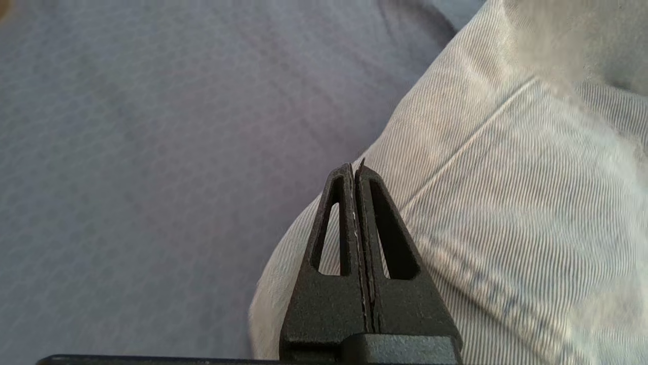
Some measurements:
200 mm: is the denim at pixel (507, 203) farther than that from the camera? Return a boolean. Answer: false
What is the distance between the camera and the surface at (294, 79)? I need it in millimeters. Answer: 178
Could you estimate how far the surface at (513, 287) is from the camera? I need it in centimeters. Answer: 13.2
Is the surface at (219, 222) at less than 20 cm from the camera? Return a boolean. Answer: true
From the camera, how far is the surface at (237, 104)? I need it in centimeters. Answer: 17.1
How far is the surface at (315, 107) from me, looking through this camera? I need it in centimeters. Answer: 17.4
